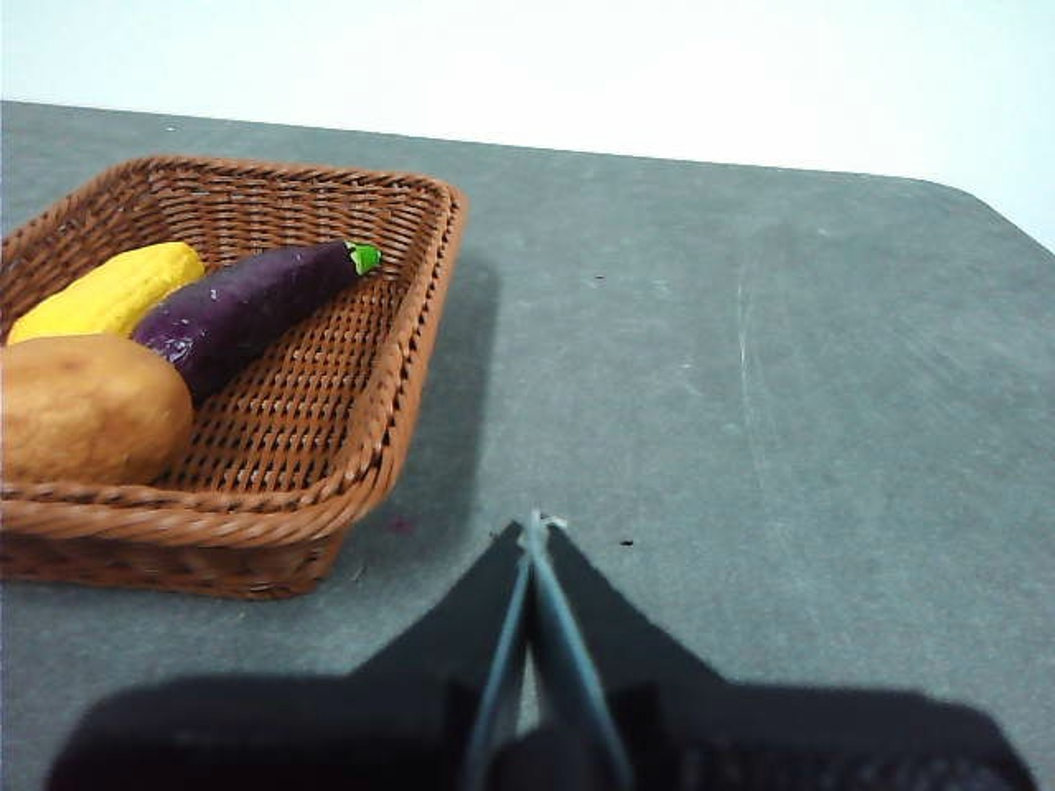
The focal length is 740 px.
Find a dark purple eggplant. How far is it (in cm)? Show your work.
Location: (215, 325)
Opposite edges: (233, 265), (284, 330)
Size in pixels = √((284 − 233)² + (330 − 265)²) = 83 px
Real size ≈ 3.6 cm
Depth = focal length × real size / size in pixels = 740 × 3.6 / 83 = 32.1 cm
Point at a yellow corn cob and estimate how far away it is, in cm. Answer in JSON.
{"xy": [116, 295], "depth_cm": 31.7}
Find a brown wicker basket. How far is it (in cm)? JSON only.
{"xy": [299, 449], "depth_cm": 30.8}
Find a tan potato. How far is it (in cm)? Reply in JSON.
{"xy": [96, 411], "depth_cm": 24.1}
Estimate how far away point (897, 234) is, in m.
0.619
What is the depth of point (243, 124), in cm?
71.8
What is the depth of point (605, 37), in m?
0.653
